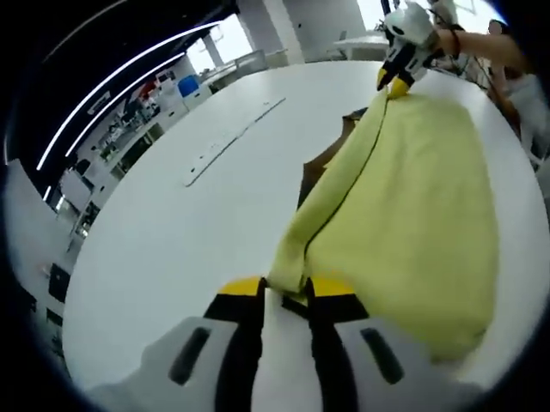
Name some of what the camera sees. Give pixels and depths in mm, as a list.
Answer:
- brown template (316, 172): 188 mm
- white round tabletop (172, 232): 215 mm

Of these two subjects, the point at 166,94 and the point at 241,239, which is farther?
the point at 166,94

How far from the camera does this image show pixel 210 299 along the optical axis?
0.458 ft

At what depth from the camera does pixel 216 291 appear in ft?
0.470

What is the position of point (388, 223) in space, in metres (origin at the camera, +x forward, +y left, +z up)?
(0.128, -0.085, -0.017)

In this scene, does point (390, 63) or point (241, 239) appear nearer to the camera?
point (241, 239)

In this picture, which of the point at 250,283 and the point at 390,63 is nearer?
the point at 250,283

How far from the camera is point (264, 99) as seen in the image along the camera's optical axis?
1.373 feet

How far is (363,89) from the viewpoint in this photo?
1.009ft

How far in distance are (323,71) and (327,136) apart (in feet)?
1.412

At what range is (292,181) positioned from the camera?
19.8cm

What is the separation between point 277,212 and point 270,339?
0.384 feet

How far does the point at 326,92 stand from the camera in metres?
0.339

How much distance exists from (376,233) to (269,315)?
10.4cm

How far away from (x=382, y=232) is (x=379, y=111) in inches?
7.55

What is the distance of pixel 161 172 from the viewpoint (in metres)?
0.366

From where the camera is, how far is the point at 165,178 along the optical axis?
33.4 centimetres

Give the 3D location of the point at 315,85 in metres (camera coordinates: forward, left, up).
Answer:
(0.392, -0.084, 0.300)
